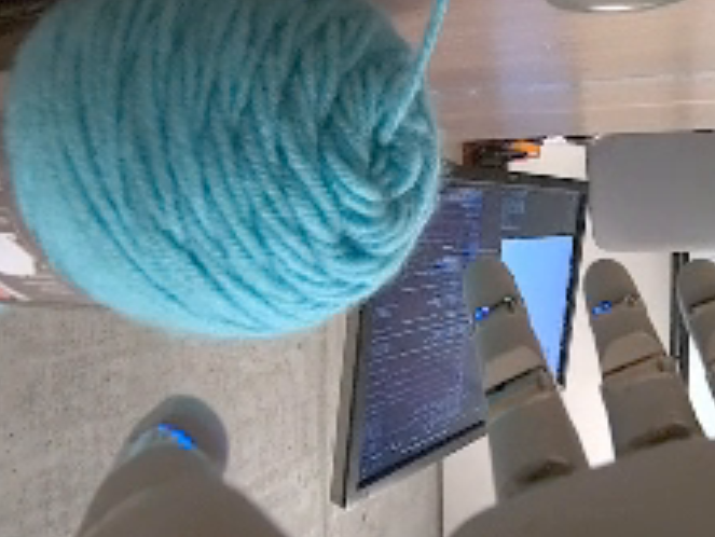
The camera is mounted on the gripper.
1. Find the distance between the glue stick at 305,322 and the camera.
I don't see the glue stick anywhere in the frame.
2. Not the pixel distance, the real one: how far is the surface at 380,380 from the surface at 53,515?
Around 775 millimeters, point to point.
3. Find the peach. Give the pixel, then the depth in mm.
I can't answer that: there isn't a peach in the photo.
